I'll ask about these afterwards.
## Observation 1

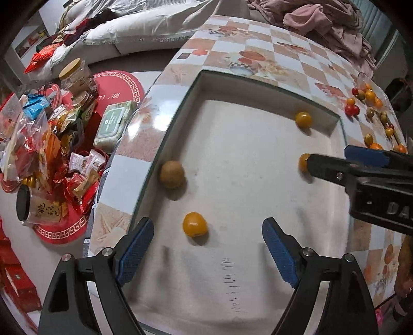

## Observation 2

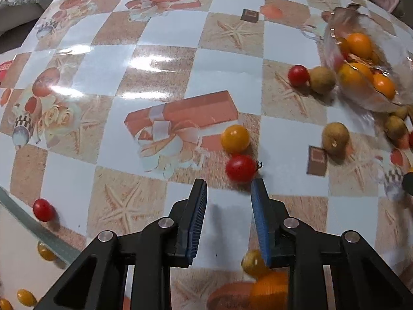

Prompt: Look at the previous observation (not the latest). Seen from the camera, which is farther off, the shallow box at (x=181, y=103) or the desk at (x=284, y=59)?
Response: The desk is more distant.

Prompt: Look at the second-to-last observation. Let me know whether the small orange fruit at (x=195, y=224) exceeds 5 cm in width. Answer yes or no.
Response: No.

